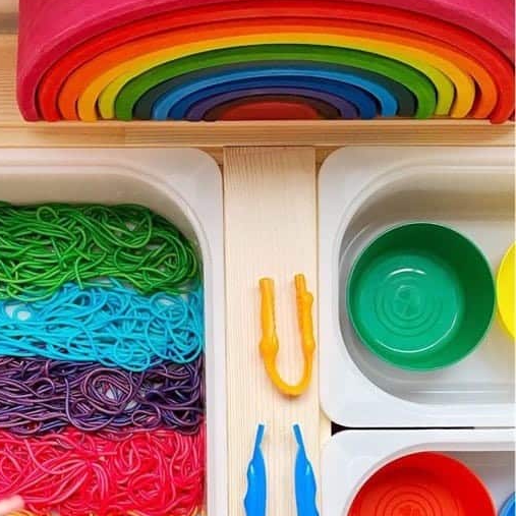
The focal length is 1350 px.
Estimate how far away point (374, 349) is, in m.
1.050
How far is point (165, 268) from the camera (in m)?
1.053
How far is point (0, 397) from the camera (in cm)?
103.7
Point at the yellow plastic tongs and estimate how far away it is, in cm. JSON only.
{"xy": [273, 338], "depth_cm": 95.1}
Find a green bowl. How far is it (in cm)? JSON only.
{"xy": [420, 296], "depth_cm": 107.9}
